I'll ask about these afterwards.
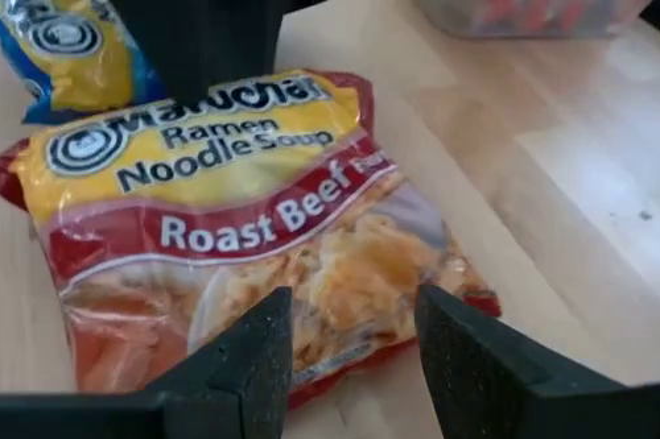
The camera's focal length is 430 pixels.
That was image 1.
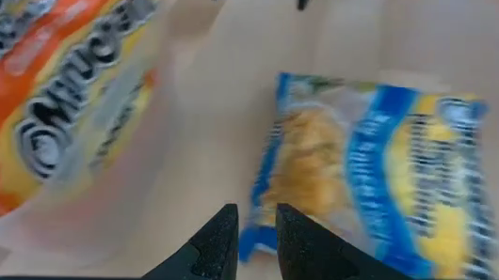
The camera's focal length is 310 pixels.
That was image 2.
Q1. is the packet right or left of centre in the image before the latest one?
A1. left

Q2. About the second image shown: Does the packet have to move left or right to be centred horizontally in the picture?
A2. left

